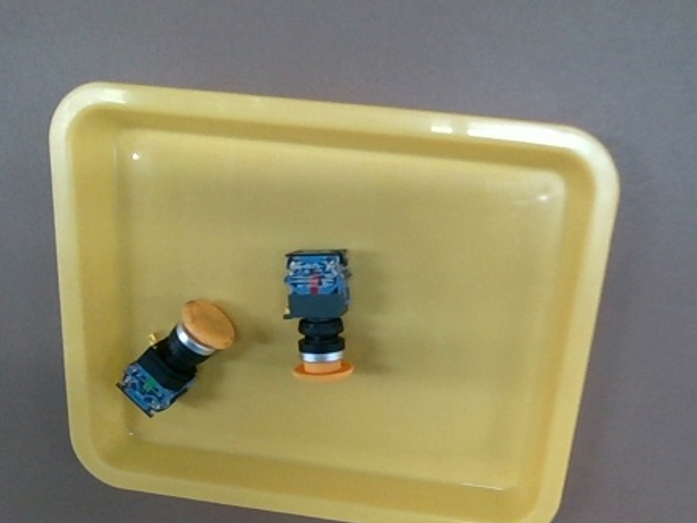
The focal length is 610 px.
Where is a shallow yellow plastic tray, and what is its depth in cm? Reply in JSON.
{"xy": [471, 220], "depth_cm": 37.4}
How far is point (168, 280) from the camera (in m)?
0.408
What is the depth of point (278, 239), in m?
0.392
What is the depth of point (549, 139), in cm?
33.7
